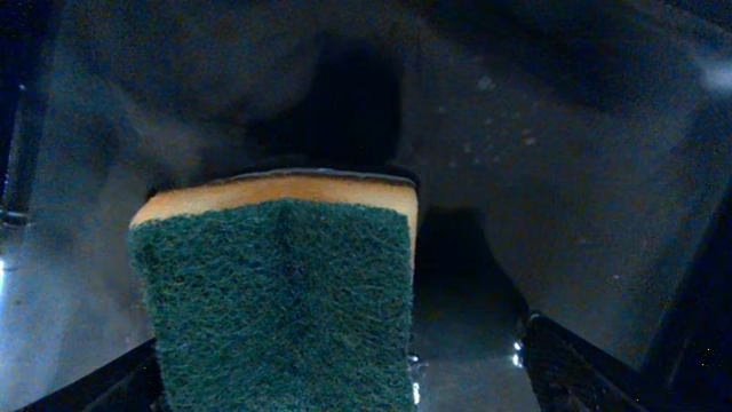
I need to know: is the sponge at (276, 299) over 3 cm from the camera? Write 1 for yes and 0 for no. -> 1
What distance is the point at (452, 135) from the camera at? -> Around 9.1 cm.
Guess how far the point at (582, 251) is from the lens. -> Estimated at 10.1 cm.
Which has the larger distance to the camera, the point at (496, 306) or the point at (380, 375)? -> The point at (496, 306), it's more distant.
Given 14 cm, is the point at (360, 318) nearer the camera than that? Write 1 for yes and 0 for no. -> 1
Estimate how far the point at (562, 267) lies from the sponge at (276, 299) in the physical scene. -> They're about 7.6 cm apart.
Tell me how far into the scene the point at (562, 267) sits, measured from the camera. -> 10.1 cm.
Let me know the depth of the point at (511, 180). -> About 9.5 cm from the camera.
